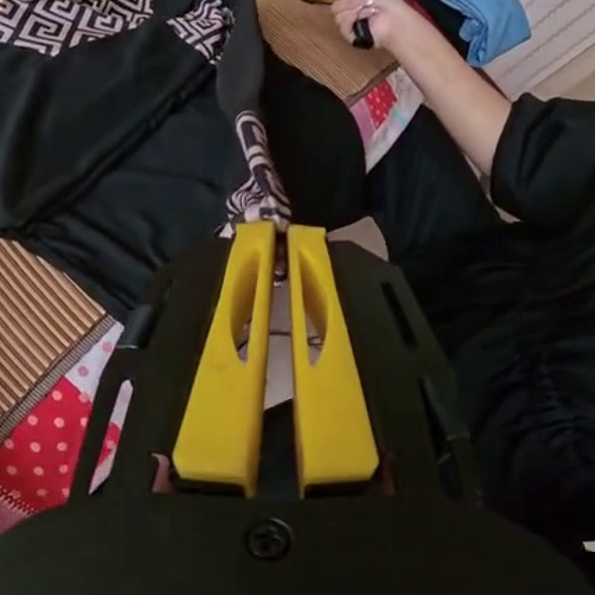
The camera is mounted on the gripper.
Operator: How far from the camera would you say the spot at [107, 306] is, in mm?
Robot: About 348 mm.
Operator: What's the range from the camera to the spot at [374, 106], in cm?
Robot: About 66.5 cm.
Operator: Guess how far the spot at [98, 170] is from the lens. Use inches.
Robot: About 14.3 in.
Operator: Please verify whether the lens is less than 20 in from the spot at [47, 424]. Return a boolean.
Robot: True
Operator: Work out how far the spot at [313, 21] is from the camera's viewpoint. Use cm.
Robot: About 65.6 cm.
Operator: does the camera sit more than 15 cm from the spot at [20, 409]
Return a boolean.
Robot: True
